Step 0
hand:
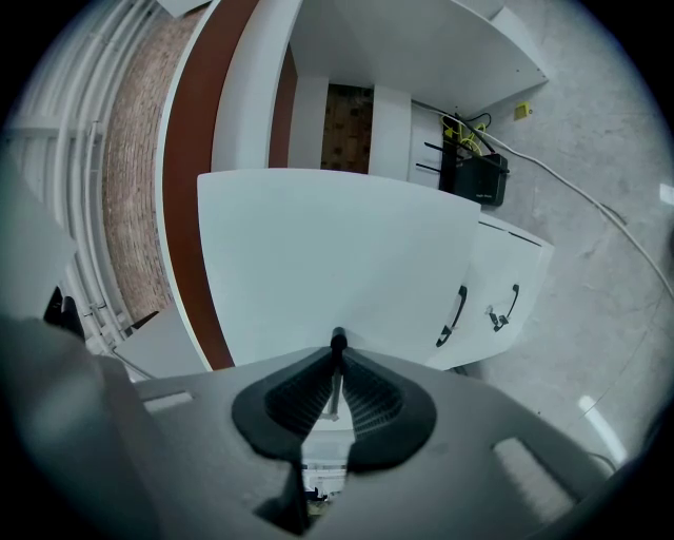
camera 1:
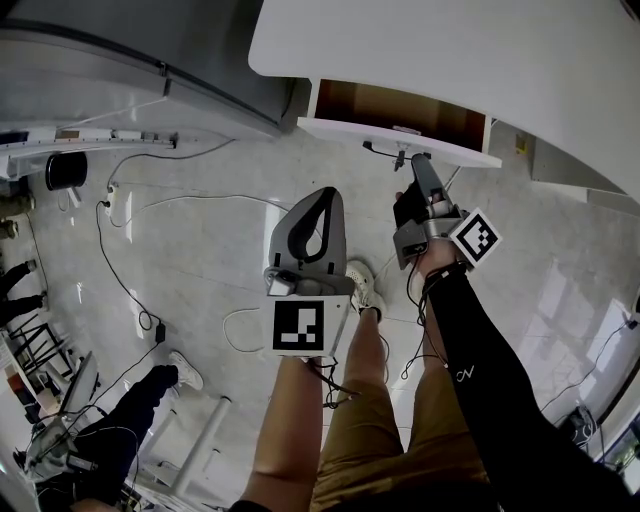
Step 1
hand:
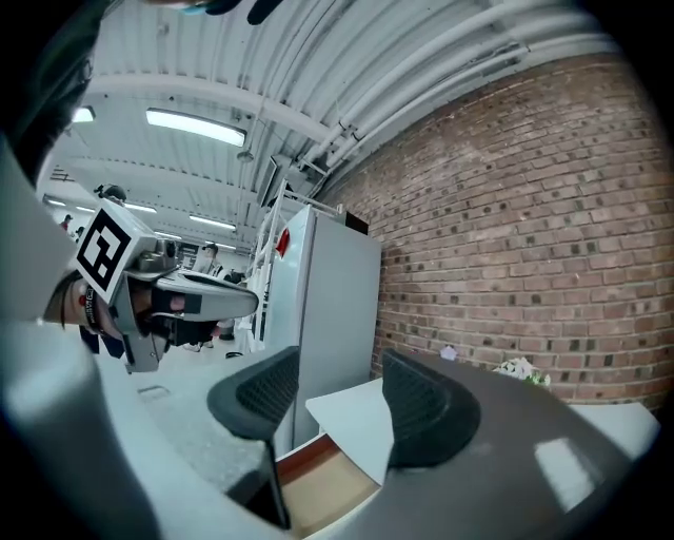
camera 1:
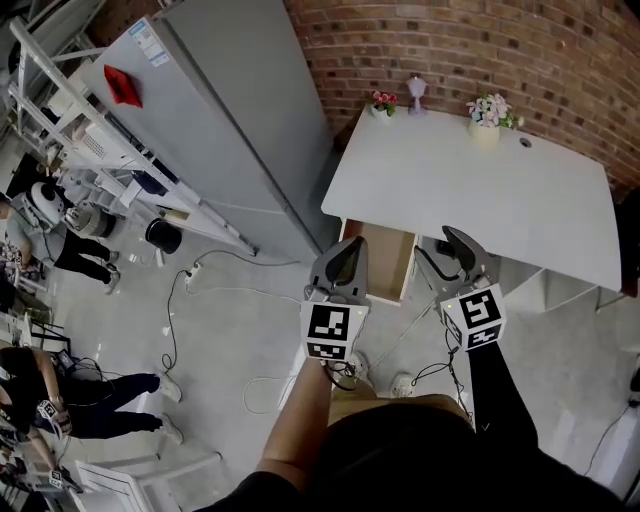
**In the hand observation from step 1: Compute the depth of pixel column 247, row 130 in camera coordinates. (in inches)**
58.2 in

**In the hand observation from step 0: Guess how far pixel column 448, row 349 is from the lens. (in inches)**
10.2 in

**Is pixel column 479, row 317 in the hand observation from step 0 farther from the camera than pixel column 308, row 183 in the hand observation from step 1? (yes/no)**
No

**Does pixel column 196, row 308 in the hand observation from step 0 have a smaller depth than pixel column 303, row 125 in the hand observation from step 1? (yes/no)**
Yes

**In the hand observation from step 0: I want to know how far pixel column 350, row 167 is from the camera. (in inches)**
24.9 in

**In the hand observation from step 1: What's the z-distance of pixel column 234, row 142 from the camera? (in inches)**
50.8 in

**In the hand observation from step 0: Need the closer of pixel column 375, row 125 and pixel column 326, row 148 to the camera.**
Pixel column 375, row 125

